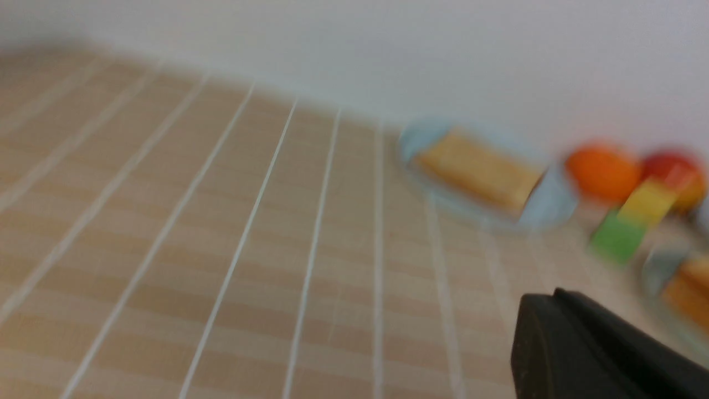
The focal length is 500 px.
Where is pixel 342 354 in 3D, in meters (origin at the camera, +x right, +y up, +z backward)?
(-0.008, -0.079, -0.265)

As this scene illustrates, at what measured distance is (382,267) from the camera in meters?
0.345

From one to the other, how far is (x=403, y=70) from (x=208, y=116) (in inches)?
8.37

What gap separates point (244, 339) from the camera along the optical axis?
255 mm

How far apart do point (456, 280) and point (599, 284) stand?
148 mm

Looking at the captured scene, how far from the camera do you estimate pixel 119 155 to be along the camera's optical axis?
36.2 cm

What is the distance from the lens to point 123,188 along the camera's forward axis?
0.330 meters

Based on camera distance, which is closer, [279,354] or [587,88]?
[279,354]

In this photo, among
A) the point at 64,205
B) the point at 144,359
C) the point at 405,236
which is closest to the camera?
the point at 144,359

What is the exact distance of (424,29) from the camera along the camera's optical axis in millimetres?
515

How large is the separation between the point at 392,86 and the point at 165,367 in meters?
0.405

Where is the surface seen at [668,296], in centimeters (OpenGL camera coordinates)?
(24.9, -7.2, -40.2)

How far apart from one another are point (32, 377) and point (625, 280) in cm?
44.1

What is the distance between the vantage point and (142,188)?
1.102ft

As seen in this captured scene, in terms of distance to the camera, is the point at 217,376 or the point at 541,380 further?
the point at 217,376

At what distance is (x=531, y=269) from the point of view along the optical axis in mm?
412

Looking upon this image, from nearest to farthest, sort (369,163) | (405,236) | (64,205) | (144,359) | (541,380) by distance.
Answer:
(541,380) → (144,359) → (64,205) → (405,236) → (369,163)

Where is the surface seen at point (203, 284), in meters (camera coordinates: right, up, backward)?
(-0.086, -0.044, -0.279)

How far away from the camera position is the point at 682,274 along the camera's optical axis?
39.8 centimetres

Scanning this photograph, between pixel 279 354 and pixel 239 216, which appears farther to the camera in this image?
pixel 239 216

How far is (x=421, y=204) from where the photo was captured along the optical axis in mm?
453

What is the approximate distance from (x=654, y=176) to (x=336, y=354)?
1.484ft

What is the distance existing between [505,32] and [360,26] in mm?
149
